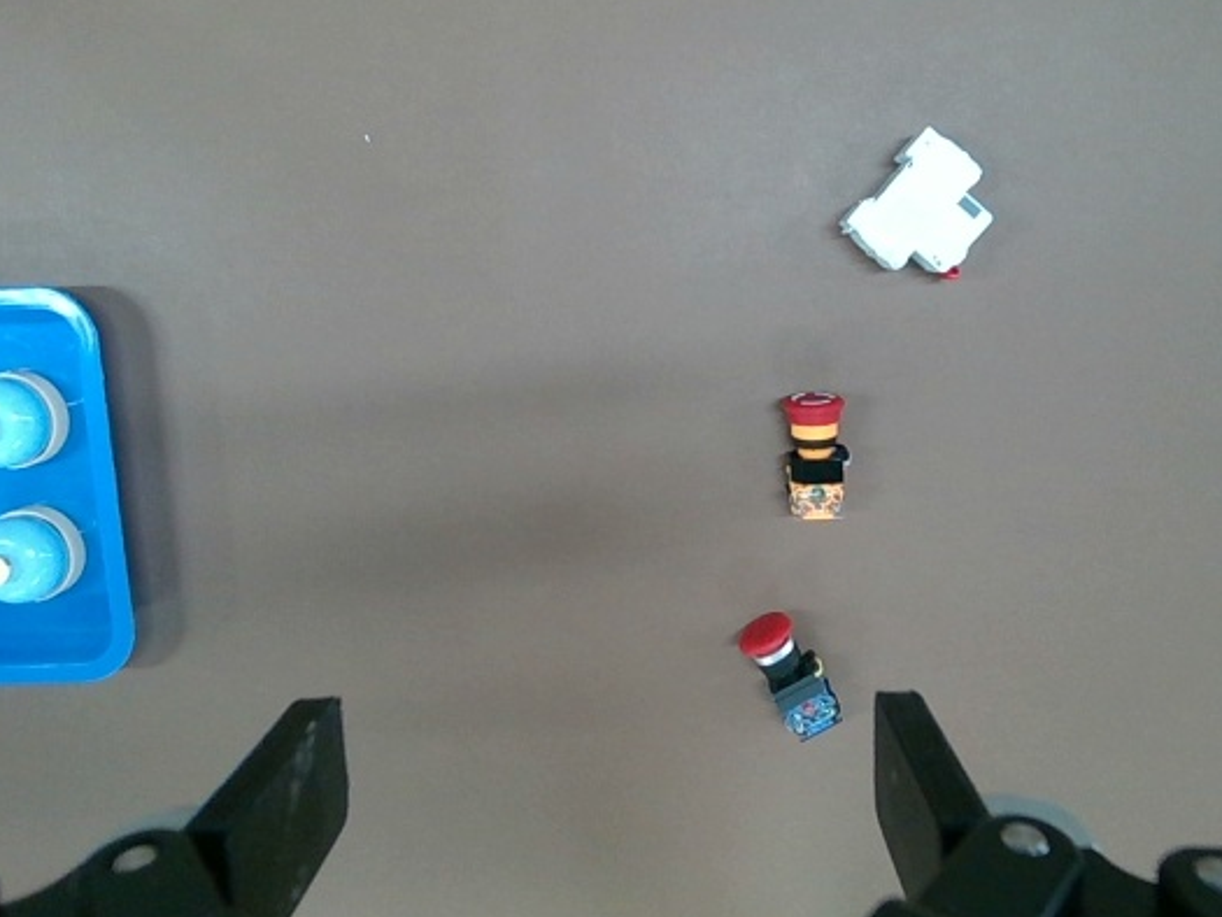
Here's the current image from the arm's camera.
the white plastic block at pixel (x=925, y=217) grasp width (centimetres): 8.0
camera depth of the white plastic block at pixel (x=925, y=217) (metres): 0.536
